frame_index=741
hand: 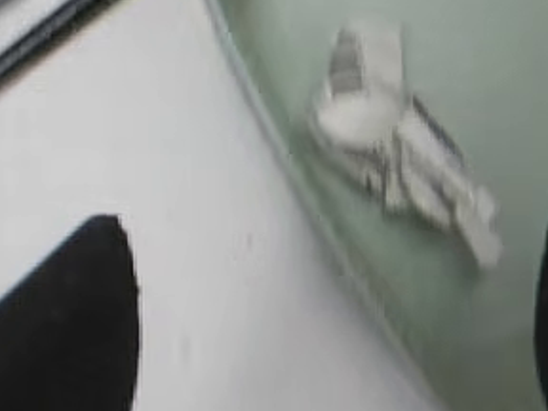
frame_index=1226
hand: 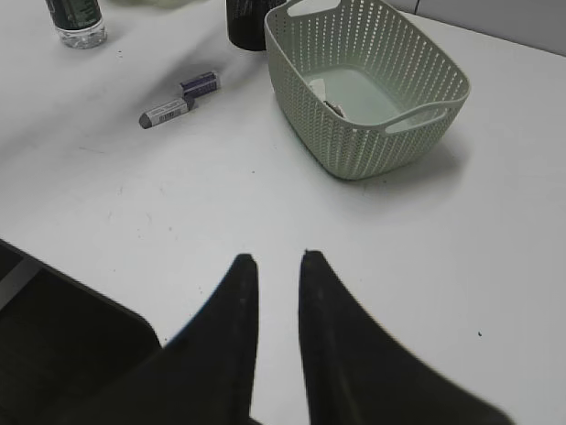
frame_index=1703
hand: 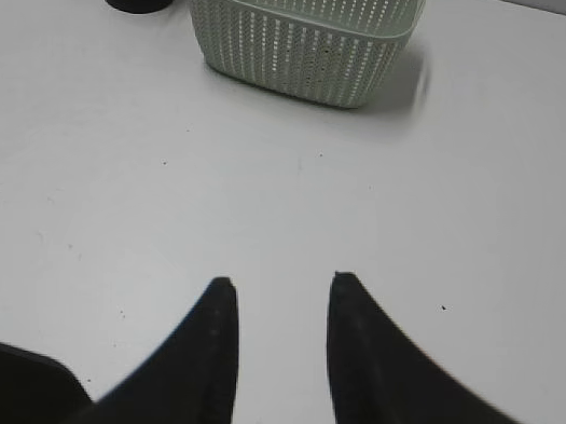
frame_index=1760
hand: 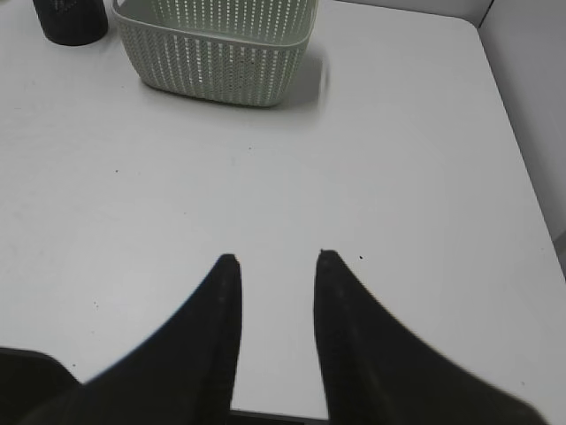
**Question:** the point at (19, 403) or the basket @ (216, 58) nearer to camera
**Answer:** the point at (19, 403)

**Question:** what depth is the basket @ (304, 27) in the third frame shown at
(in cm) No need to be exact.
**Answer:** 42 centimeters

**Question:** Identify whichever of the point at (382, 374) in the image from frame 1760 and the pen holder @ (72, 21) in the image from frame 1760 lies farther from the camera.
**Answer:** the pen holder @ (72, 21) in the image from frame 1760

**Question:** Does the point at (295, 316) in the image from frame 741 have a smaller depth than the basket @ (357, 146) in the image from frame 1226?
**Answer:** yes

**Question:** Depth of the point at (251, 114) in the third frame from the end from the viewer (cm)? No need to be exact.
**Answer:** 51 centimeters

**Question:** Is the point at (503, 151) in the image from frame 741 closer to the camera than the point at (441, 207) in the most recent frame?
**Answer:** yes

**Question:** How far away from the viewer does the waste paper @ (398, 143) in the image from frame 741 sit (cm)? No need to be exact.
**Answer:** 31 centimeters

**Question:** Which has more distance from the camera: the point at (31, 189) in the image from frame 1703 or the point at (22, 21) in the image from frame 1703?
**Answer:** the point at (22, 21) in the image from frame 1703

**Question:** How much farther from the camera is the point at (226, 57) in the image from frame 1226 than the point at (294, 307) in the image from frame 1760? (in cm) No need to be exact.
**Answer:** 22 centimeters

